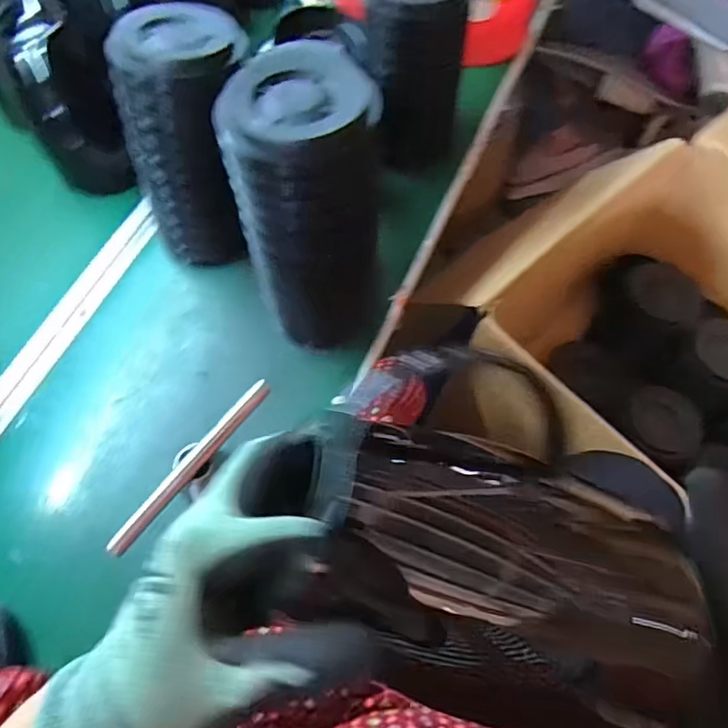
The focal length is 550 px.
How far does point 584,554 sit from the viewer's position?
0.852 feet

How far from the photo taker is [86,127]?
2.361 ft

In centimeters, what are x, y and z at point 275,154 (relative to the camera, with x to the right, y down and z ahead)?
(-6.9, -16.3, 42.5)

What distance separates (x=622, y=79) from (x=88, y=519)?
1306mm

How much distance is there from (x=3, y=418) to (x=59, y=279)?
33.9 cm

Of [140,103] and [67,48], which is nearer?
[140,103]

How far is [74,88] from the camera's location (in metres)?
0.692

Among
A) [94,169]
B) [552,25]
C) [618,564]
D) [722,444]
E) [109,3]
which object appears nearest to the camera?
[618,564]

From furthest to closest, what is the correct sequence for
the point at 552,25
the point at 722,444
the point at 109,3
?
the point at 552,25 → the point at 722,444 → the point at 109,3

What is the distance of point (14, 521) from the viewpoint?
0.552 m

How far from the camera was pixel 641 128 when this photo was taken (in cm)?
154.8

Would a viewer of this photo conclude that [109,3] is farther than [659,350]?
No

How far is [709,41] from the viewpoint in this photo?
1015mm

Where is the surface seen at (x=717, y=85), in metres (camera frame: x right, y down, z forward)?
(0.678, -0.533, 1.044)

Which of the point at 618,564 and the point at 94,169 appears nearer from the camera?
the point at 618,564

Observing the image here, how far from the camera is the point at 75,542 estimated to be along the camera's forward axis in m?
0.547

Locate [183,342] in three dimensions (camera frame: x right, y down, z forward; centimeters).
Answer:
(-21.1, -2.5, 63.7)

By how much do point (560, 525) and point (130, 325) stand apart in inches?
21.66

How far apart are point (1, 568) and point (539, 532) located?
1.746 feet

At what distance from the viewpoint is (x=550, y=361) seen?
42.09 inches

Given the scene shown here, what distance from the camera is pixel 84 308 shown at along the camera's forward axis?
0.660 metres

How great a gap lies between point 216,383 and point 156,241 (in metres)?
0.222

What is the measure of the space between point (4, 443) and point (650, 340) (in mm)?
909
